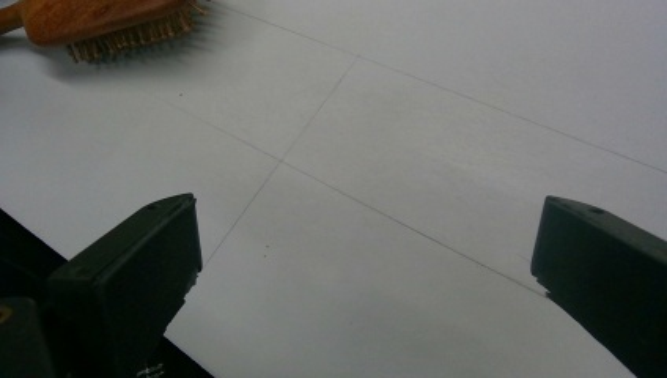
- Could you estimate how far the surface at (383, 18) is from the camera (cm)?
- Around 24.5 cm.
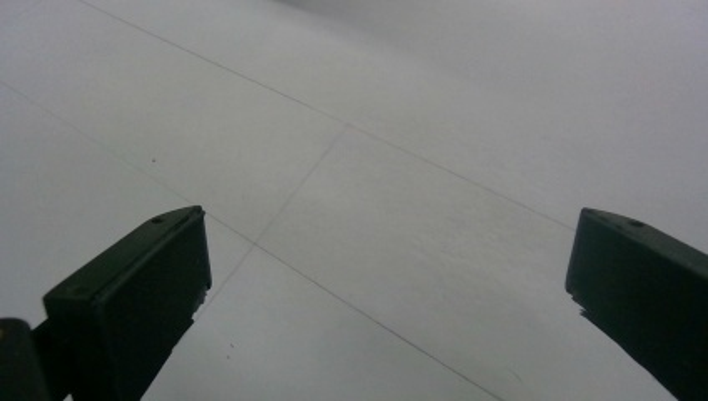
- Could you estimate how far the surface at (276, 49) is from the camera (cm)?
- Around 26.3 cm.
